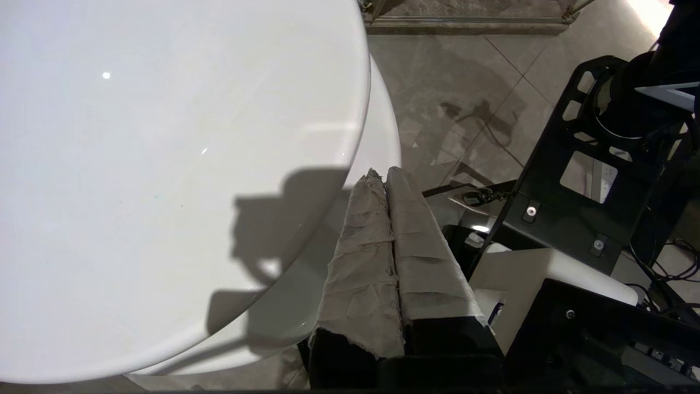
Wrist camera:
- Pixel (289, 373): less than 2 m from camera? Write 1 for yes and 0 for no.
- 1
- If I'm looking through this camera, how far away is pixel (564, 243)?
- It's roughly 0.450 m from the lens.
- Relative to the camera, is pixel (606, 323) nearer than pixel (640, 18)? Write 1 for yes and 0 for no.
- 1
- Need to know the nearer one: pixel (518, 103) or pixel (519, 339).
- Pixel (519, 339) is closest.
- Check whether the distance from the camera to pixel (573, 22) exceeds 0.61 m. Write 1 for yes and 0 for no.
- 1
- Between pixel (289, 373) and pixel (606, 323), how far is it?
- I'd say 0.738 m.
